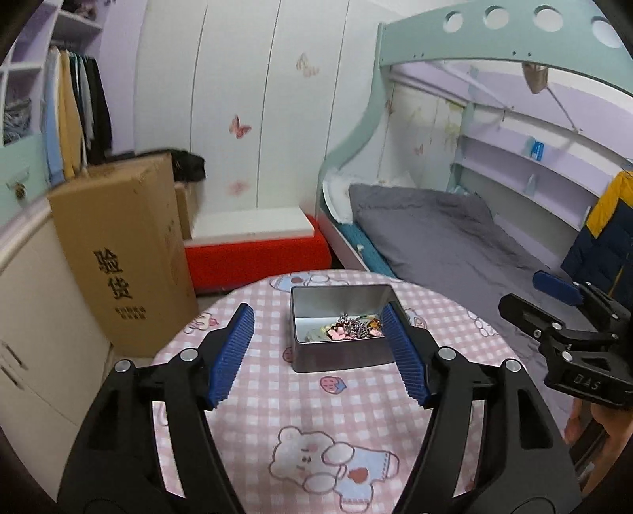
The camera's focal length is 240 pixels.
**Is it the grey metal tin or the spot at pixel (505, 147) that's farther from the camera?**
The spot at pixel (505, 147) is further away.

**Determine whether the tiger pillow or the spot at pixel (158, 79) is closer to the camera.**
I can't see the tiger pillow here.

**what depth is the large cardboard box at**
Estimated at 60.2 centimeters.

**Where in the image do you see the round pink-checked table, and how far from the camera (in cm)?**
(317, 415), 22.3 centimeters

